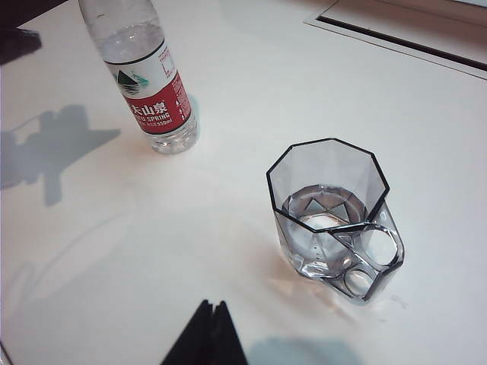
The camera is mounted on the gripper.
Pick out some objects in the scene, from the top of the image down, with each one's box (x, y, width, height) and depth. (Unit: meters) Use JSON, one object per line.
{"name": "plastic water bottle", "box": [79, 0, 119, 154], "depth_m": 0.285}
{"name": "clear plastic mug", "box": [266, 138, 138, 163], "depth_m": 0.217}

